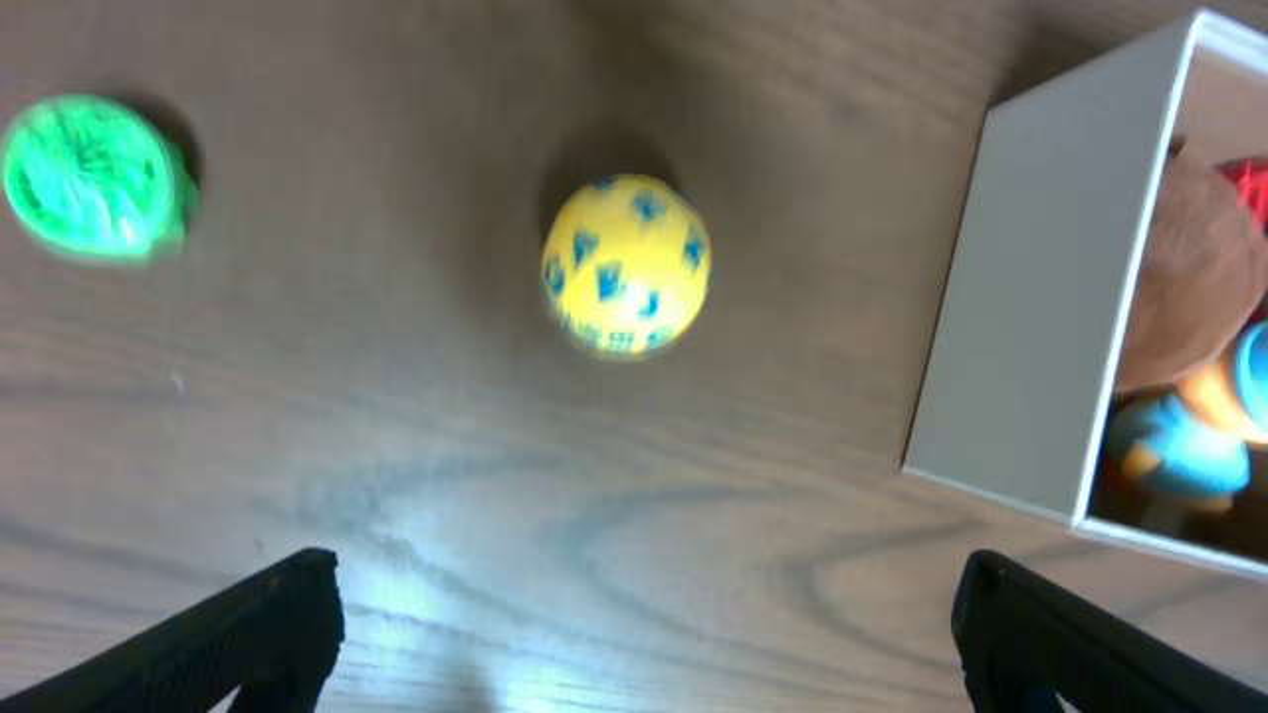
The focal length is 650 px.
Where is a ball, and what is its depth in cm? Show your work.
Position in the image: (627, 256)
Opposite edges: (564, 328), (687, 205)
Size in the image = √((687 - 564)² + (328 - 205)²) = 174 px
Physical size ≈ 6.4 cm
Distance from the camera = focal length · physical size / size in the image = 650 · 6.4 / 174 = 23.9 cm
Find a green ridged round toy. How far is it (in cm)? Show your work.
Position in the image: (100, 187)
Opposite edges: (87, 258), (111, 102)
Size in the image = √((111 - 87)² + (258 - 102)²) = 158 px
Physical size ≈ 5.6 cm
Distance from the camera = focal length · physical size / size in the image = 650 · 5.6 / 158 = 23.0 cm
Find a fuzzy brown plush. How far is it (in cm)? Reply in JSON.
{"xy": [1203, 264], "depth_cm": 25.1}
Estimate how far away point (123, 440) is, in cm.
24.8
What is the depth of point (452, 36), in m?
0.270
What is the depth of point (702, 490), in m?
0.297
